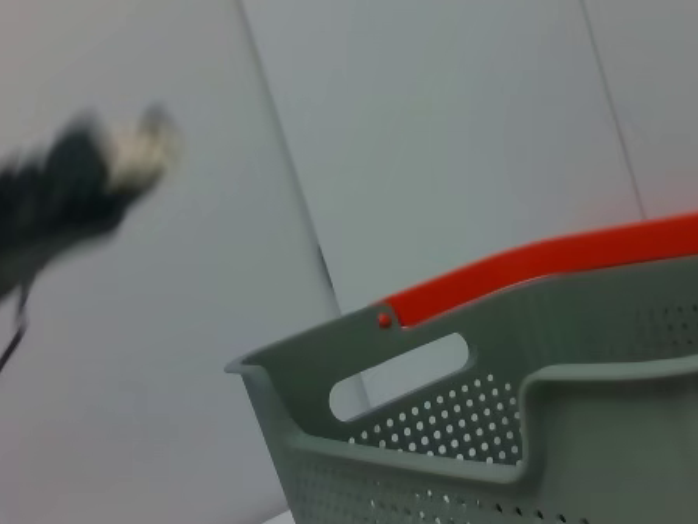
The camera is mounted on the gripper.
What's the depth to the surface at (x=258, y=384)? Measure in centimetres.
48.5
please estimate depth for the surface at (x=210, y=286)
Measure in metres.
0.905
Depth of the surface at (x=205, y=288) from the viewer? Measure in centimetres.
90.2
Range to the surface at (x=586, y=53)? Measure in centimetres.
61.0
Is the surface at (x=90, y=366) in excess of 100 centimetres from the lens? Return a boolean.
False
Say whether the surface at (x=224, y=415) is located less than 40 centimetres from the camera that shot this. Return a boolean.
False
